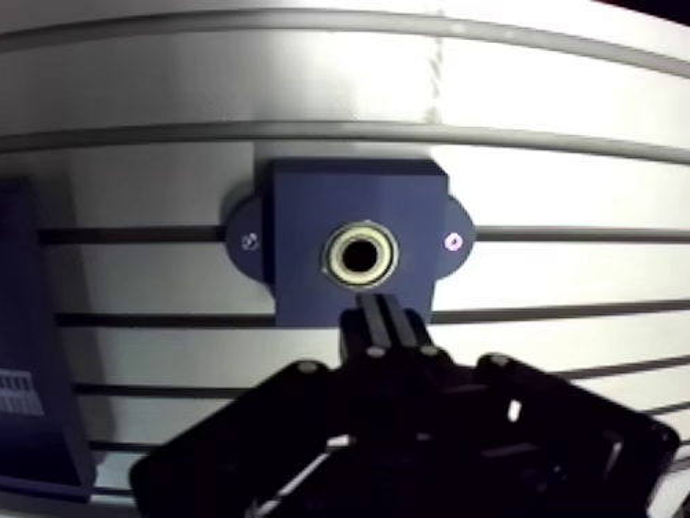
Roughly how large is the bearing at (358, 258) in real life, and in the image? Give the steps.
Real size ≈ 3.2 cm
Edges: (340, 283), (383, 226)
Size in pixels = √((383 - 340)² + (283 - 226)²) = 71 px
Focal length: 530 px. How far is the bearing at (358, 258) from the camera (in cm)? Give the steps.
Distance = focal length × real size / size in pixels = 530 × 3.2 / 71 = 23.9 cm
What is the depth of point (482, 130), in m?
0.233
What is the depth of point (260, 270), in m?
0.250
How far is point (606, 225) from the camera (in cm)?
25.1
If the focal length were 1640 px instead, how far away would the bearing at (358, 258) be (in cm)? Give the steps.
Distance = focal length × real size / size in pixels = 1640 × 3.2 / 71 = 73.9 cm
